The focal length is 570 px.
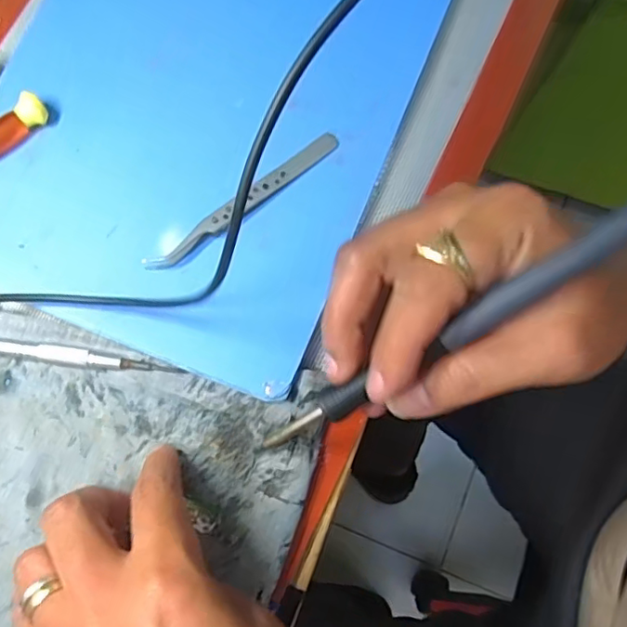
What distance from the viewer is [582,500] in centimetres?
49.9

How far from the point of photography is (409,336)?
21.7cm

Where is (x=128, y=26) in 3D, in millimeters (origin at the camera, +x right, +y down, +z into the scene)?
(-114, -166, 354)

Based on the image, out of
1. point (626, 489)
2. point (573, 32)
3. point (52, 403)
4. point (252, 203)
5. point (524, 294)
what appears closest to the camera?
point (524, 294)

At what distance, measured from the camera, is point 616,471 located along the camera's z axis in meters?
0.492

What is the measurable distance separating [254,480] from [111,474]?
0.222 feet

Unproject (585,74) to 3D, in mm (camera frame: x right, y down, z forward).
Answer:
(383, -335, 988)

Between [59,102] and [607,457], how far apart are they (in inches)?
18.71

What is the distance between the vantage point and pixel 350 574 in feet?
3.252

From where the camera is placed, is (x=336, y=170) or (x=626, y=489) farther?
(x=626, y=489)

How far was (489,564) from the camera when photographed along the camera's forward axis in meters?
1.031

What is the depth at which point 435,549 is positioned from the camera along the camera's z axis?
40.86 inches

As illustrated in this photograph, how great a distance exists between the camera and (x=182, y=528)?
0.196 metres

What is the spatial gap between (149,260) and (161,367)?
5.6 centimetres

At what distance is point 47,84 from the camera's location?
0.312m

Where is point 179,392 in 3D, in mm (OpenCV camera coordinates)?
(-66, 40, 265)

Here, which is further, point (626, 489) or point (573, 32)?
point (573, 32)

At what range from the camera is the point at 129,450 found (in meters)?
0.257

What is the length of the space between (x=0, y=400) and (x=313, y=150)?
203 millimetres

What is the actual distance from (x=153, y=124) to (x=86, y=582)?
254 millimetres

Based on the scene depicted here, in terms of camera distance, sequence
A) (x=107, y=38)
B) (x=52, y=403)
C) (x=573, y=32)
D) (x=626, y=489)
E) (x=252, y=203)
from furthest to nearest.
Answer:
(x=573, y=32) → (x=626, y=489) → (x=107, y=38) → (x=252, y=203) → (x=52, y=403)

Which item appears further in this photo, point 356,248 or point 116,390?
point 116,390

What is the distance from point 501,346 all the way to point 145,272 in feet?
0.543
